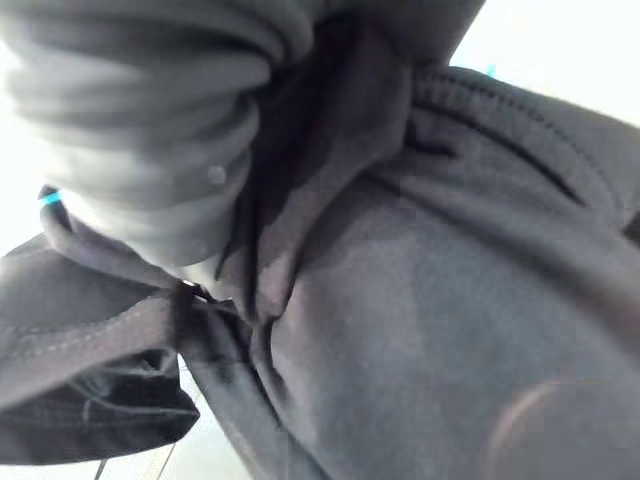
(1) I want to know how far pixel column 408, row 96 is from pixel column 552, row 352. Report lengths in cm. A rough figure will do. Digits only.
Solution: 7
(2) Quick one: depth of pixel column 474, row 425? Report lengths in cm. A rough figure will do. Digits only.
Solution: 8
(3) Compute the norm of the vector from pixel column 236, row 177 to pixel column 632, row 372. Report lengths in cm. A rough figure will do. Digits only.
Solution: 10
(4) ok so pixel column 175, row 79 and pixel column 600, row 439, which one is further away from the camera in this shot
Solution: pixel column 600, row 439
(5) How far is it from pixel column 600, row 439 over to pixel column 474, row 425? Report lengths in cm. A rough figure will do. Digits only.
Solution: 3
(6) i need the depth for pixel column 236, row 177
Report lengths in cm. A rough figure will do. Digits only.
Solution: 8
